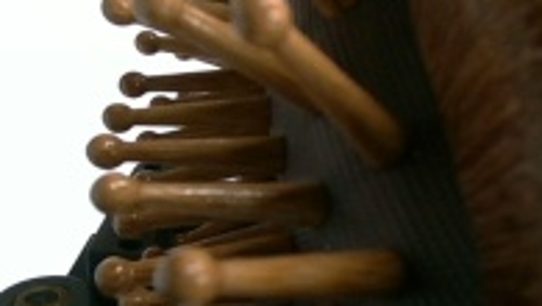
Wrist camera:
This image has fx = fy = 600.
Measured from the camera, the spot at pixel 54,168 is 30 cm away.
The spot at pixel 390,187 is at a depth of 7 cm.
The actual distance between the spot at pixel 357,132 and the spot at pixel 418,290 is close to 2 cm.
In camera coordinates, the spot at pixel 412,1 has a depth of 6 cm.
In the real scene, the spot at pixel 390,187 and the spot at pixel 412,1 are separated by 2 cm, point to point.
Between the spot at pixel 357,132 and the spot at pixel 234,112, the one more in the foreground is the spot at pixel 357,132.
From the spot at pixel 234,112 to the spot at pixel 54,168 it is 22 cm.
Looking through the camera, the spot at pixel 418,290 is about 6 cm away.
